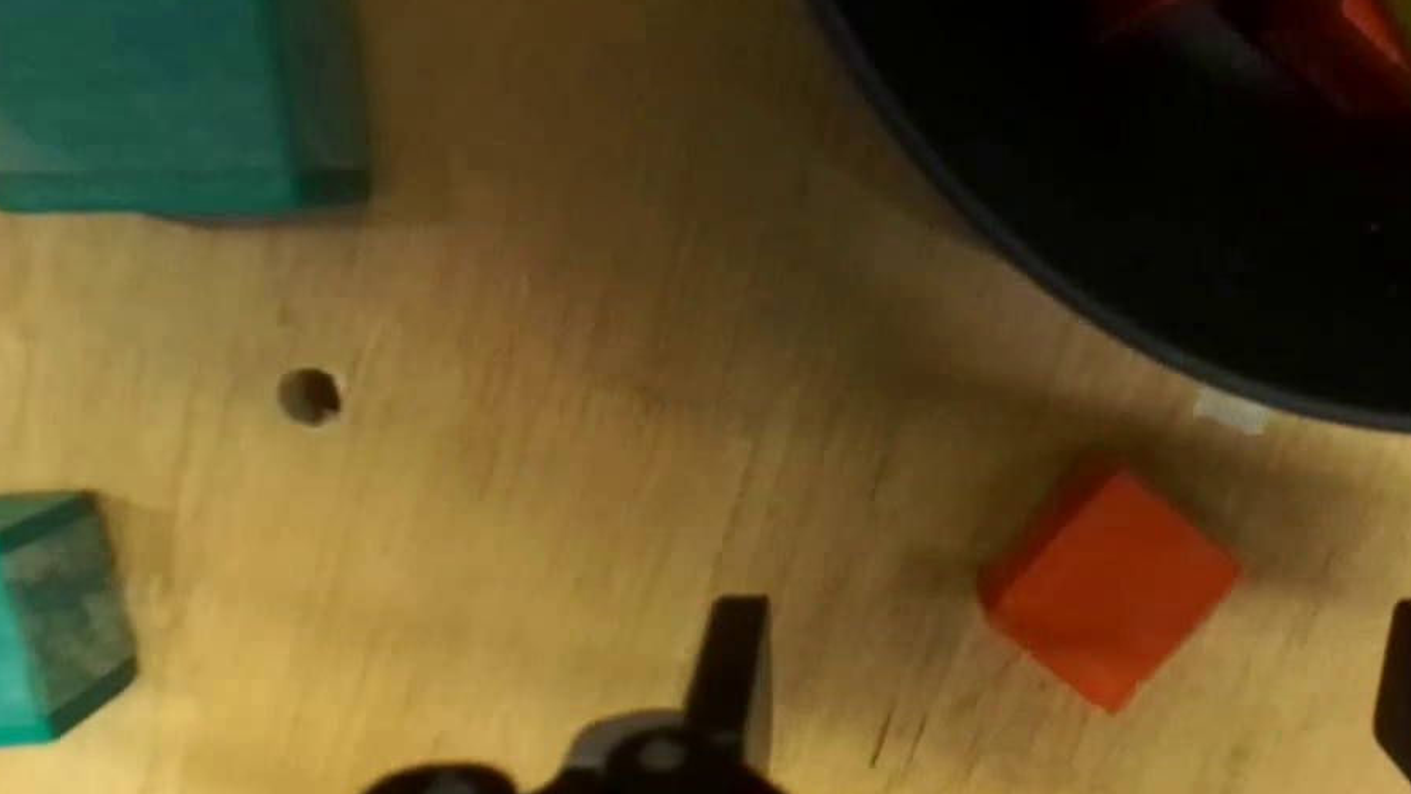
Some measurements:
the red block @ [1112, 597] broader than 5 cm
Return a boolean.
false
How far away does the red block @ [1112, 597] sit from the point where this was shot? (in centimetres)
18.5
